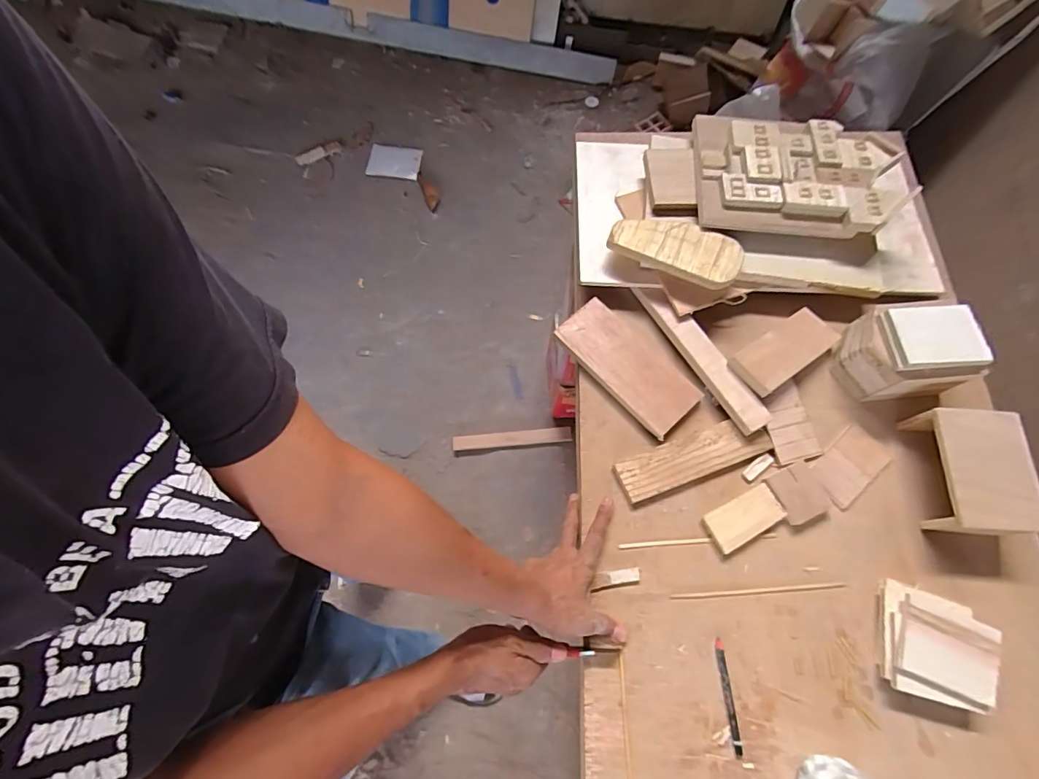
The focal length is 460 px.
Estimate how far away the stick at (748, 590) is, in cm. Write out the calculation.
Edge pixels: (669, 598), (846, 585)
Physical size ≈ 20.1 cm
Size in the image = √((846 − 669)² + (598 − 585)²) = 177 px
Depth = focal length × physical size / size in the image = 460 × 20.1 / 177 = 52.2 cm
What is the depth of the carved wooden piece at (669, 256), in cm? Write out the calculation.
Edge pixels: (613, 225), (740, 271)
Physical size ≈ 18.0 cm
Size in the image = √((740 − 613)² + (271 − 225)²) = 135 px
Depth = focal length × physical size / size in the image = 460 × 18.0 / 135 = 61.3 cm
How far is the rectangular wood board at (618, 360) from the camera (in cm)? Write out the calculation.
Edge pixels: (573, 313), (682, 417)
Physical size ≈ 19.4 cm
Size in the image = √((682 − 573)² + (417 − 313)²) = 151 px
Depth = focal length × physical size / size in the image = 460 × 19.4 / 151 = 59.1 cm
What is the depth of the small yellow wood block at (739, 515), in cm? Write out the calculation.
Edge pixels: (711, 539), (775, 497)
Physical size ≈ 8.7 cm
Size in the image = √((775 − 711)² + (539 − 497)²) = 77 px
Depth = focal length × physical size / size in the image = 460 × 8.7 / 77 = 52.0 cm
